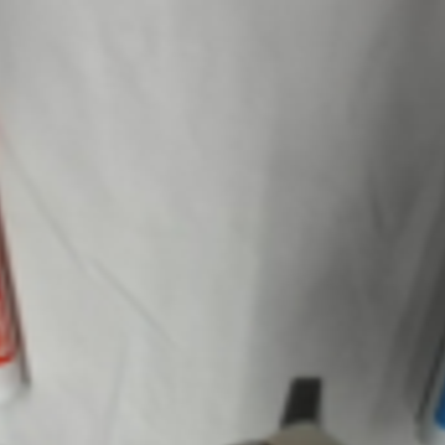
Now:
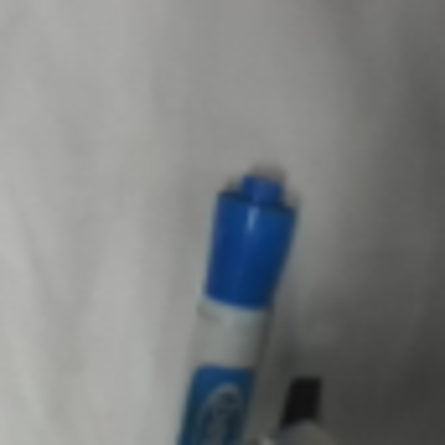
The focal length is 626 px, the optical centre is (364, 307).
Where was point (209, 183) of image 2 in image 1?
out of view
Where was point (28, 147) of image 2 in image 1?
[383, 124]
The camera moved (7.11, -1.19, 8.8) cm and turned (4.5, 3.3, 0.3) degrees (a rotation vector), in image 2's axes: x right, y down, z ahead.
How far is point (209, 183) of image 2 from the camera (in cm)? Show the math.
In image 1: out of view, so can't triangulate
Depth ≈ 15.0 cm
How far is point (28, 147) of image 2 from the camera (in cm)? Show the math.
In image 1: (383, 124)
Lens distortion: small
With the camera's turn undone = (383, 124) rotated by (-4.5, -3.3, -0.3) degrees = (346, 176)
Parallax in x = 346 - 28 = 318 px
Pixels from centre = 346 - 364 = -18 px
Depth = (focal length * move right - pixels from centre * move ahead) / parallax = (626 * 7.11 - (-18) * 8.8) / 318 = (4450.86 - (-158.4)) / 318 = 4609.26 / 318 = 14.5 cm
